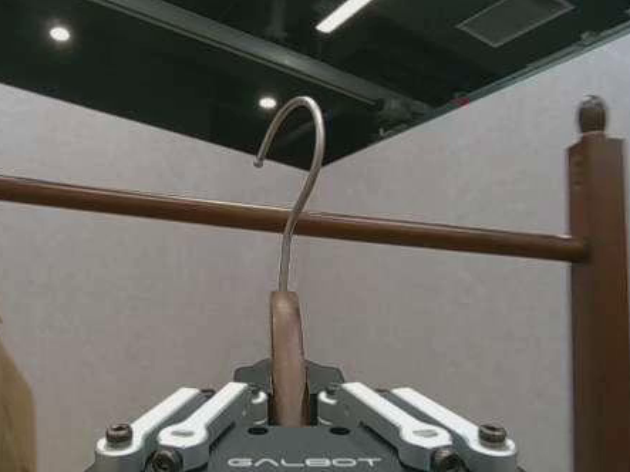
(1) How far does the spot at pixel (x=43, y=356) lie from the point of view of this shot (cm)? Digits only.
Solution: 200
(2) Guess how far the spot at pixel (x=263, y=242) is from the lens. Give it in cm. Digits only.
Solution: 247
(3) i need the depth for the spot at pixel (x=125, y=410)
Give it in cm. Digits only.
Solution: 213
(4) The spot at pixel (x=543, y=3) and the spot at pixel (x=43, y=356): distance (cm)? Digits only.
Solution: 379
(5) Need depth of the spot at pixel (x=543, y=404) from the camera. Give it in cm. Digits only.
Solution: 141
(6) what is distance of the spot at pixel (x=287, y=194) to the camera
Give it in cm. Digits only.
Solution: 258
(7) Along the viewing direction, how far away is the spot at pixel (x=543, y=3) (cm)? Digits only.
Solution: 395
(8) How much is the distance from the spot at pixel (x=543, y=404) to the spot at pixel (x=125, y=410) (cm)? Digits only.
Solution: 152
